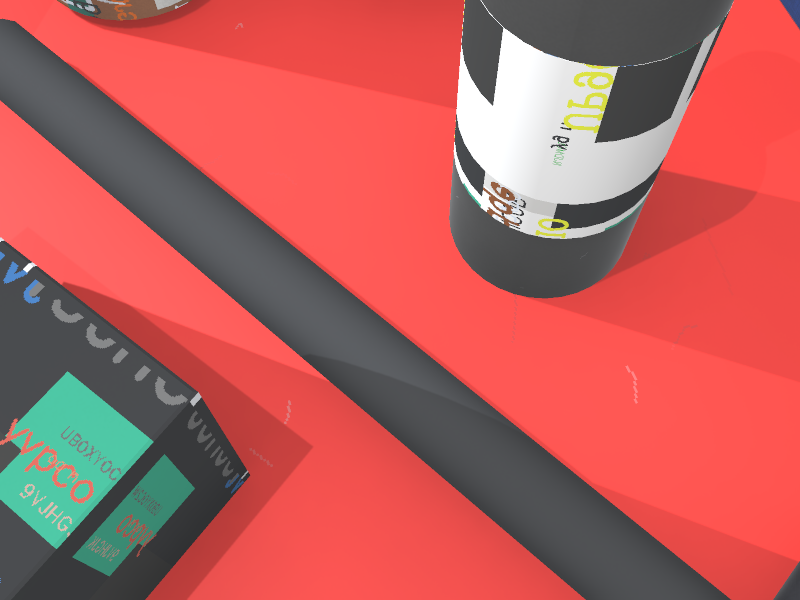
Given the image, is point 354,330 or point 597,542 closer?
point 597,542

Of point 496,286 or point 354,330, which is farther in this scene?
point 496,286

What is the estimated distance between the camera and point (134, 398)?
0.207 m

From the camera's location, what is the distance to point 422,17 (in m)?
0.349

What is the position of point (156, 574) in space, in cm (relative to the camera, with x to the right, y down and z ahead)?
(-6.7, 7.6, 25.6)

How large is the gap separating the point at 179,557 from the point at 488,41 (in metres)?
0.164

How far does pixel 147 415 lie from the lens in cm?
20.5

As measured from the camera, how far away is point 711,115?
329 mm

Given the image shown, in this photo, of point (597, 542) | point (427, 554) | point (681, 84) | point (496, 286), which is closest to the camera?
point (681, 84)

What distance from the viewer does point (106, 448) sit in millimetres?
202

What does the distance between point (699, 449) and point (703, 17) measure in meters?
0.138

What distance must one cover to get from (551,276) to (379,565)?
100 mm

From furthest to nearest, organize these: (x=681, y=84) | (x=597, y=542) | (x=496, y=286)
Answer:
(x=496, y=286)
(x=597, y=542)
(x=681, y=84)

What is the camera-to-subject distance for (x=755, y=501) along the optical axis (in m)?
0.271

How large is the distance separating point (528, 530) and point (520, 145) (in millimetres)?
101

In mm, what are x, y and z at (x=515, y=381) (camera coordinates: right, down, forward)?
(36, 25, 288)

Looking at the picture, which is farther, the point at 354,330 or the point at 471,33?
the point at 354,330

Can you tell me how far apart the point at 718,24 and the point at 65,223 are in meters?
0.216

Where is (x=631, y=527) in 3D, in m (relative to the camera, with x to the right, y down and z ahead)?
(0.061, 0.060, 0.246)

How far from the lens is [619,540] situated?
9.53 inches

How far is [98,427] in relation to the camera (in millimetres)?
204

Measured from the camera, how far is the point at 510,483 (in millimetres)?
249

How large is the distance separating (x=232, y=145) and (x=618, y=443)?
164mm
